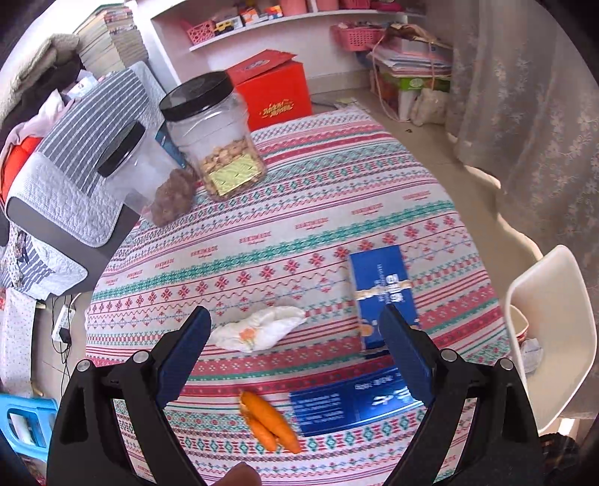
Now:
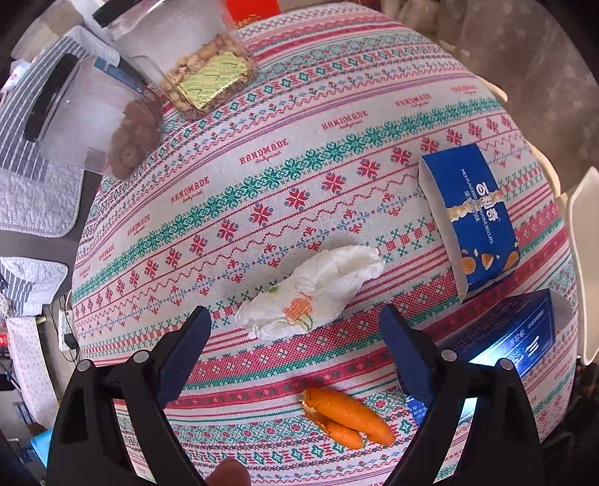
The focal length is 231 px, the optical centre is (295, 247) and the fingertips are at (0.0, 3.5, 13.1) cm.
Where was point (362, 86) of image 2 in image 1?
[331, 197]
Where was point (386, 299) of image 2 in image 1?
[308, 345]
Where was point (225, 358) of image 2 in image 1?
[199, 362]
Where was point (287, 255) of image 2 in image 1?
[252, 306]
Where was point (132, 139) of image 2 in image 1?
[171, 201]
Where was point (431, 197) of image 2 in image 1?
[353, 283]
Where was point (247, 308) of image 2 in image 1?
[220, 329]
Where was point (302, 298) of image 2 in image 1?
[250, 329]
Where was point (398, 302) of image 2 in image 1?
[316, 348]
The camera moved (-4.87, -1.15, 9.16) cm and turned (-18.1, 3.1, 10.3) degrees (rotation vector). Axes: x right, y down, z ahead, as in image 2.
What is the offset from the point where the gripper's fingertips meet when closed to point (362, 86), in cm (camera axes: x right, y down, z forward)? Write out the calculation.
Same point in image 1: (331, 197)
Lens distortion: too large to triangulate
Depth ≈ 16.4 cm
Right of the camera ≈ 6.1 cm
Down from the camera ≈ -14.4 cm
From the fingertips = (right, down, depth) − fingertips = (6.1, -14.4, 16.4) − (0.0, 3.5, 13.1) = (6.1, -17.9, 3.3) cm
Would the fingertips close on that exact spot? no
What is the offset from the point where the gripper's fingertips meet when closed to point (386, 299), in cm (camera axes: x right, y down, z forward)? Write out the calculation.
Same point in image 1: (308, 345)
Lens distortion: small
With the camera's turn undone = (308, 345) rotated by (18.1, -3.1, -10.3) degrees = (305, 265)
Shift in x = 305 − 386 = -81 px
Pixels from centre = 305 − 295 = 10 px
Depth = (focal length × move right − pixels from centre × move ahead) ÷ shift = (231 × (-4.87) − 10 × 9.16) ÷ (-81) = (-1124.97 − 91.6) ÷ (-81) = -1216.57 ÷ (-81) = 15.0 cm
Right of the camera ≈ 6.4 cm
Down from the camera ≈ 3.6 cm
From the fingertips = (right, down, depth) − fingertips = (6.4, 3.6, 15.0) − (0.0, 3.5, 13.1) = (6.4, 0.1, 1.9) cm
Would the fingertips close on that exact spot? no
